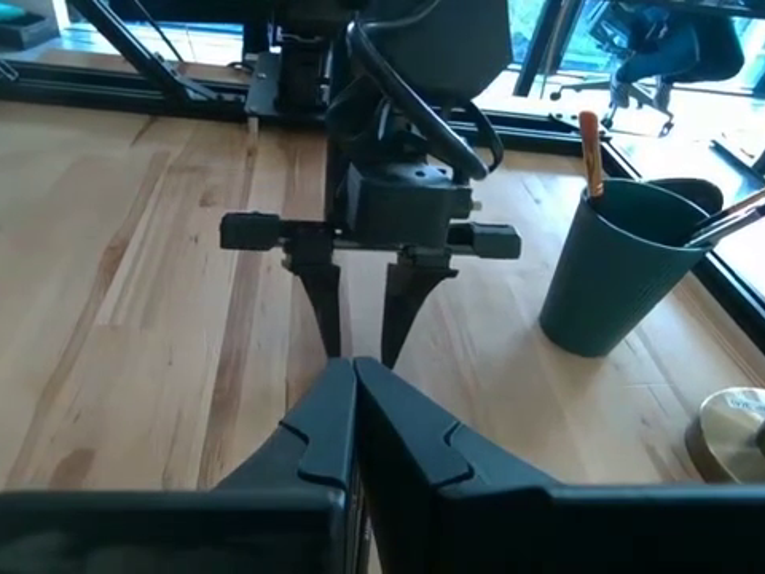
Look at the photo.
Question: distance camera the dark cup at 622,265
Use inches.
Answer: 12 in, roughly.

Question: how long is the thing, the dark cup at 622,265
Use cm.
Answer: Around 12 cm, longest side.

